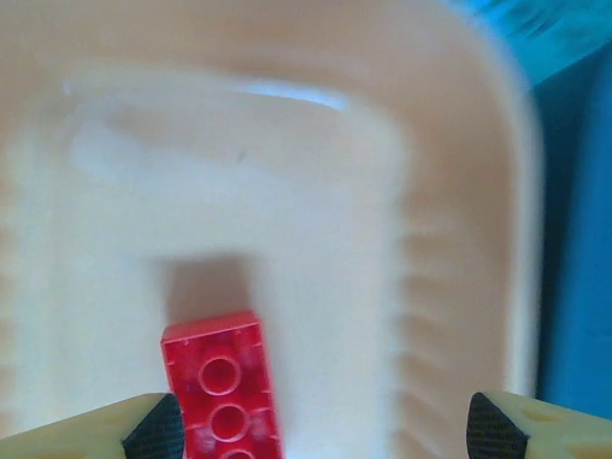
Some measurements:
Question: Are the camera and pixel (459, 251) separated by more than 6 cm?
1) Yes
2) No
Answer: 1) Yes

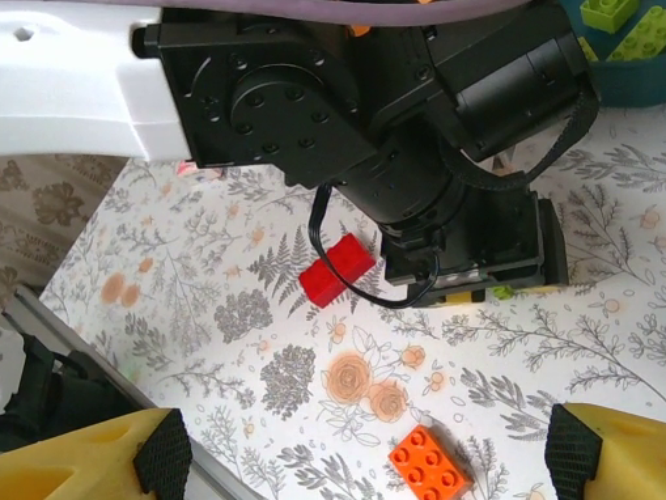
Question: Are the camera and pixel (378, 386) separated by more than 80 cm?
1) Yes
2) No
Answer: 2) No

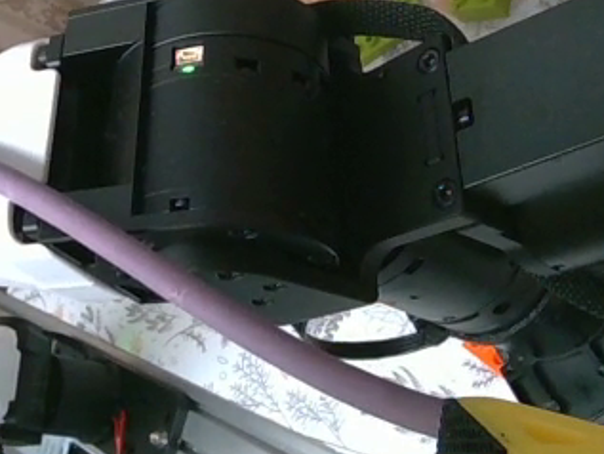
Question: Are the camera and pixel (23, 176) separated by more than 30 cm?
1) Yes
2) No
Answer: 2) No

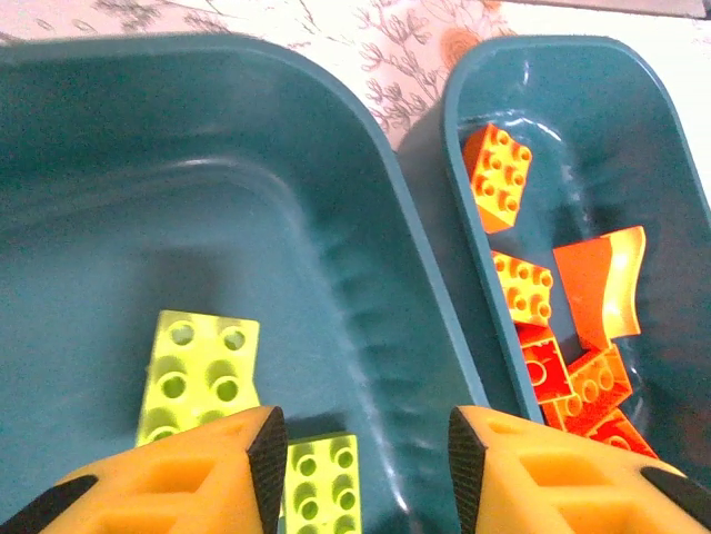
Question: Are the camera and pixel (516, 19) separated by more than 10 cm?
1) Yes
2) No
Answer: 1) Yes

